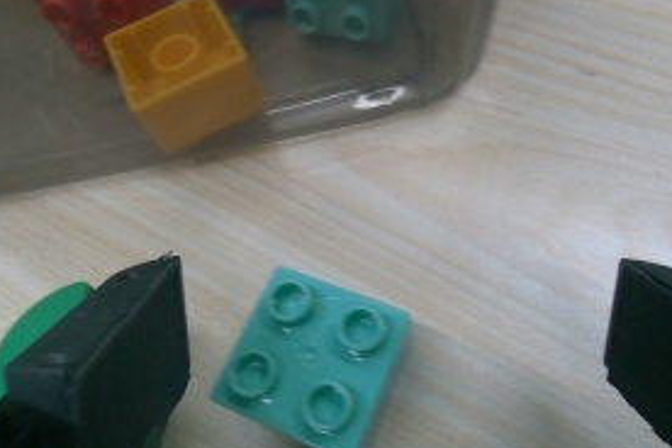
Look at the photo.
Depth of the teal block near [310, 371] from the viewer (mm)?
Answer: From the lens, the teal block near [310, 371] is about 105 mm away.
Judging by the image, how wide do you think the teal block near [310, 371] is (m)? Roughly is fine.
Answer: Side to side, the width of the teal block near [310, 371] is about 0.03 m.
